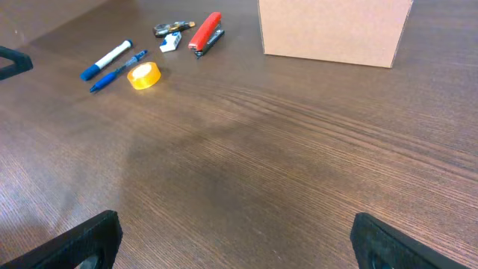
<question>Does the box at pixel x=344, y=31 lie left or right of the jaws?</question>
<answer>right</answer>
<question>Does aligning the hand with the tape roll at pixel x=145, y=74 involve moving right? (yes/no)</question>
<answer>no</answer>
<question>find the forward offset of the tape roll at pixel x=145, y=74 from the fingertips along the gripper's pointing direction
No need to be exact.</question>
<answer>35 centimeters</answer>
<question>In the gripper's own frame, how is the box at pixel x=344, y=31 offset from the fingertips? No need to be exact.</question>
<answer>right: 14 centimeters, then up: 6 centimeters, then forward: 28 centimeters</answer>
